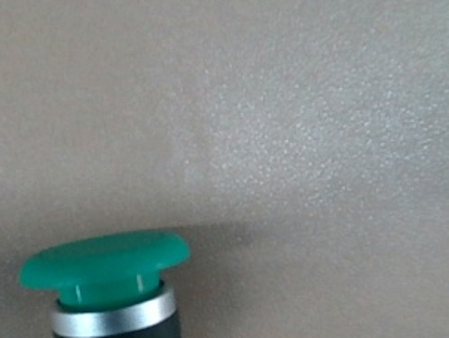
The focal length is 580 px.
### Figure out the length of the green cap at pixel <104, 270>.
0.036 m

